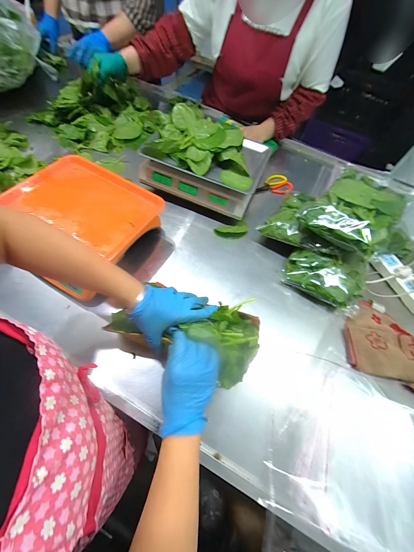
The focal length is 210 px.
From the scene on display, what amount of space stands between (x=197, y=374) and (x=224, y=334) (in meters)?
0.126

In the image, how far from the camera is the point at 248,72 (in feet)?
2.587

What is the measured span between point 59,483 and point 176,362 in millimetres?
160

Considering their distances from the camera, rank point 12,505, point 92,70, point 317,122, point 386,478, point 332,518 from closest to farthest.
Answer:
1. point 12,505
2. point 332,518
3. point 386,478
4. point 92,70
5. point 317,122

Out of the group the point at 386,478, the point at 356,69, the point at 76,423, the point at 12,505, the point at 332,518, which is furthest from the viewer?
the point at 356,69

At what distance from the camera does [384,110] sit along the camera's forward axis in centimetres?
136.0

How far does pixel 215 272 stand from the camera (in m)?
0.575

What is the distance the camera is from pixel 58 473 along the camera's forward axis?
156 millimetres

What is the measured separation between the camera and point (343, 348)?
51.0 cm

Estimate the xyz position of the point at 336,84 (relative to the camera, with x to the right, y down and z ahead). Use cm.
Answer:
(70.3, -104.0, 127.4)

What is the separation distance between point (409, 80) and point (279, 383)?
1698 millimetres

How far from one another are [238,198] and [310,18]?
0.541m

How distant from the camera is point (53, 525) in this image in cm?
14.1

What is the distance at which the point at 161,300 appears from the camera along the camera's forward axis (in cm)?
36.3

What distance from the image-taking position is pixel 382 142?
127.7 cm

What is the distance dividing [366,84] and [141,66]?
1229mm

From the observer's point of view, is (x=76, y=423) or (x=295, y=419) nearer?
(x=76, y=423)

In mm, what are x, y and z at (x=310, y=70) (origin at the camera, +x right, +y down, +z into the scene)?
(333, -669, 760)

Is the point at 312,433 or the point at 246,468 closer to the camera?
the point at 246,468

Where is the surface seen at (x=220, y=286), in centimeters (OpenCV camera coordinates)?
(3.2, 3.4, 55.9)

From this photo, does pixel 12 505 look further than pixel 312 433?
No

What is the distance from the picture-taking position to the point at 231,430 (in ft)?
1.301

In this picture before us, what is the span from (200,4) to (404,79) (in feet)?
3.821
